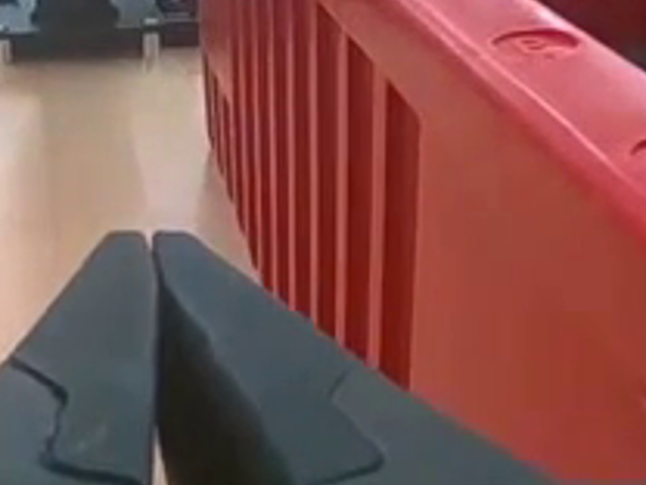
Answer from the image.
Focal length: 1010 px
- the spot at pixel (607, 200) further than 0.3 m from cam
Return a boolean.
- false
- Please verify whether the lens is less than 0.028 m from the spot at pixel (13, 393). Return a boolean.
- false
- From the camera, how far is the spot at pixel (293, 383) (metres)? Tell me briefly.
- It's about 0.075 m away.
- camera to the spot at pixel (268, 253) distance pls
Report lengths in metres. Tell me briefly.
- Around 0.408 m.
- What's the length of the vector from the spot at pixel (607, 200) to the spot at pixel (293, 383) (metres)? Tell me briefly.
- Estimated: 0.047 m.
- What's the depth of the spot at pixel (588, 4) in this frame (metres)? Tell me briefly.
- Depth: 0.632 m.
- The spot at pixel (501, 110) and the spot at pixel (94, 371): which is further from the camera? Tell me briefly.
- The spot at pixel (501, 110) is the farther one.
- The spot at pixel (94, 371) to the spot at pixel (268, 253), how far (metres)? Tell me briefly.
- roughly 0.337 m
